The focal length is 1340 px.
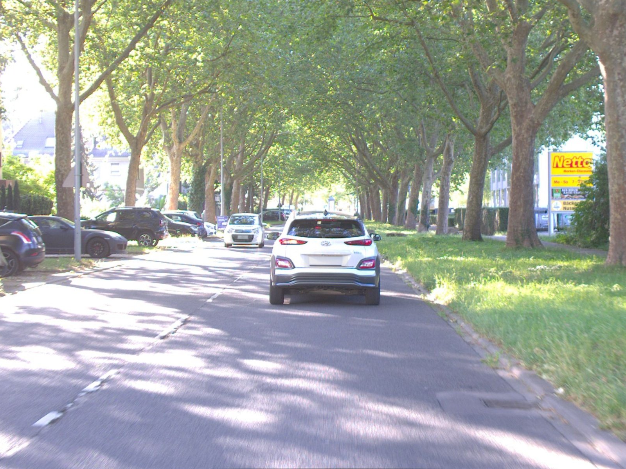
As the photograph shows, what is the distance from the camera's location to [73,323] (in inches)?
731

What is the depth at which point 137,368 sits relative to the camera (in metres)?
13.4

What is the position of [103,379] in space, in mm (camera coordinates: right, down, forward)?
(-1941, 1338, 12459)

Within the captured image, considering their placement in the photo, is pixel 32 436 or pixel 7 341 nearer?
pixel 32 436

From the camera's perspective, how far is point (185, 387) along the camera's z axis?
12011 mm

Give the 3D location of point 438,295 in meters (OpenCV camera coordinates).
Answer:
(2.39, 1.15, 25.44)

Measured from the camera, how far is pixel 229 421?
403 inches

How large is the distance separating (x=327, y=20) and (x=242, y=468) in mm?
50829

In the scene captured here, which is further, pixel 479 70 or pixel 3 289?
pixel 479 70

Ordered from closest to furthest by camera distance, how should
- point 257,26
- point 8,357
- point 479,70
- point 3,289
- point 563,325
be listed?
point 8,357
point 563,325
point 3,289
point 479,70
point 257,26

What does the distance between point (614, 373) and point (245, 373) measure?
143 inches

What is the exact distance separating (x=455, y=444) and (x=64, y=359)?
604 cm

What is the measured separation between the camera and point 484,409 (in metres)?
11.0

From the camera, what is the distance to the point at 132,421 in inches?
395

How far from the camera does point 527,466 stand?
848 cm

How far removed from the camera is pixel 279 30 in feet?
220

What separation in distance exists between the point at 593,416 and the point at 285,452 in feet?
8.99

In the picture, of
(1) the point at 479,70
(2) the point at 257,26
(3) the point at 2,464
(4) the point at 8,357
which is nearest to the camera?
(3) the point at 2,464

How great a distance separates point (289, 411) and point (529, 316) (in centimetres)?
750

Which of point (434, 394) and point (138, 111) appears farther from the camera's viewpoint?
point (138, 111)

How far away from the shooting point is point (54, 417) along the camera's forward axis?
10.1 metres

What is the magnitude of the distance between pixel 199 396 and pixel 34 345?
4583 mm

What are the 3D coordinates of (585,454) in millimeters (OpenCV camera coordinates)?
(1836, 1476, 9041)
